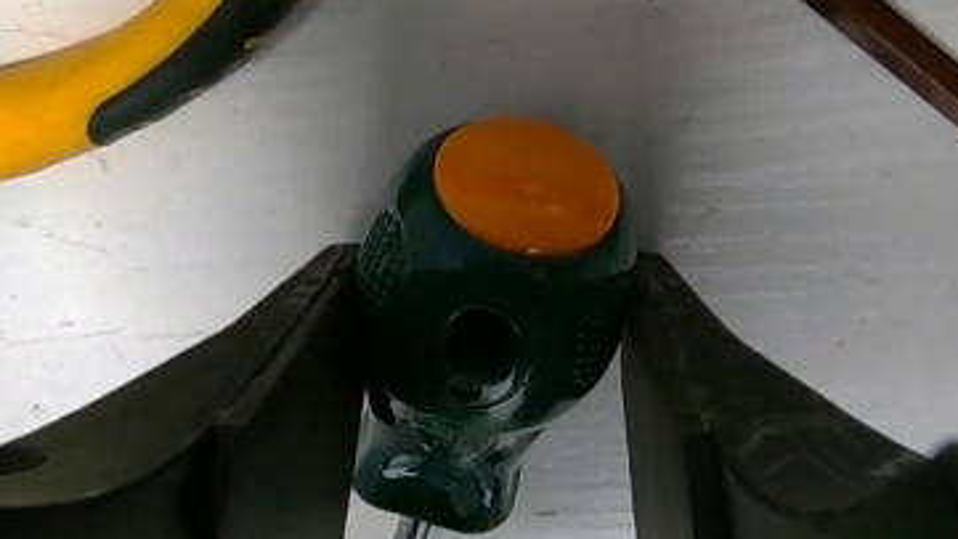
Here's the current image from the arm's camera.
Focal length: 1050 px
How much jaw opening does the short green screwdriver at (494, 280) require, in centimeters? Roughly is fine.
3 cm, roughly.
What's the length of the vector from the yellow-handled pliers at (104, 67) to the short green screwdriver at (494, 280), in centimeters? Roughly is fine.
Approximately 5 cm.
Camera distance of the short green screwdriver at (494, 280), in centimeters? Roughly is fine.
12 cm, roughly.
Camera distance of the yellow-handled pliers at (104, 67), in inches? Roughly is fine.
It's 5 in away.
